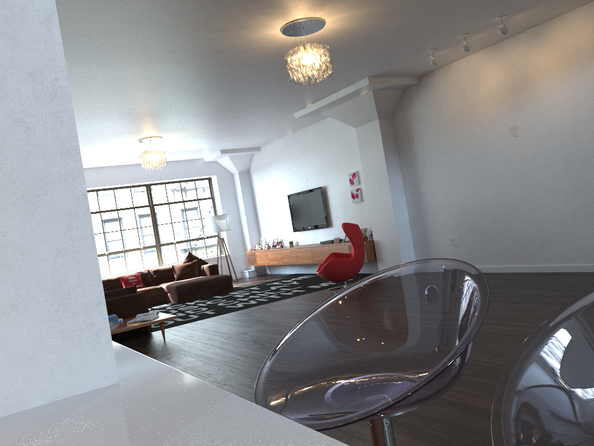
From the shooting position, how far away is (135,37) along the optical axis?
4793mm

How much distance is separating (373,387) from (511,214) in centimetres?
658

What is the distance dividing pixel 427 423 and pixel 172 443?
2306 millimetres

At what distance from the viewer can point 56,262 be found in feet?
3.82

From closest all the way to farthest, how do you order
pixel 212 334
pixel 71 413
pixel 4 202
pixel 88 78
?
pixel 71 413 → pixel 4 202 → pixel 88 78 → pixel 212 334

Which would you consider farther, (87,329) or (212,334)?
(212,334)

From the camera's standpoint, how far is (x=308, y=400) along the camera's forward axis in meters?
1.09

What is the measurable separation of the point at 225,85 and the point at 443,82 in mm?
3167

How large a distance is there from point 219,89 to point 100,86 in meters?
1.53

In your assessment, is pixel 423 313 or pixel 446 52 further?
pixel 446 52

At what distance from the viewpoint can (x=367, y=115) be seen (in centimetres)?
863

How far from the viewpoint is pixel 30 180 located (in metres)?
1.15

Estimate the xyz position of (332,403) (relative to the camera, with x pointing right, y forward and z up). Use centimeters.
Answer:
(7, 106, -35)

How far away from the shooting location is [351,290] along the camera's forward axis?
52.9 inches

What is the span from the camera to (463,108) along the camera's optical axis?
7.54 metres

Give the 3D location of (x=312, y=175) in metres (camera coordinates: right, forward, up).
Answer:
(0.31, 10.89, 0.95)

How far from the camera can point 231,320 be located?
7092 mm

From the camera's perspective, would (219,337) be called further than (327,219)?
No

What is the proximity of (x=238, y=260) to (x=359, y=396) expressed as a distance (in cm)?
1216

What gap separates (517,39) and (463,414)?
5399 millimetres

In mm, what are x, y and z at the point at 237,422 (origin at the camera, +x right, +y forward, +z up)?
(-93, 835, -309)

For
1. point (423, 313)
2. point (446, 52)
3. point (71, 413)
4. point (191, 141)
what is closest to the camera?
point (71, 413)

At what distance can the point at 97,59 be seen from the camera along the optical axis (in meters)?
5.18
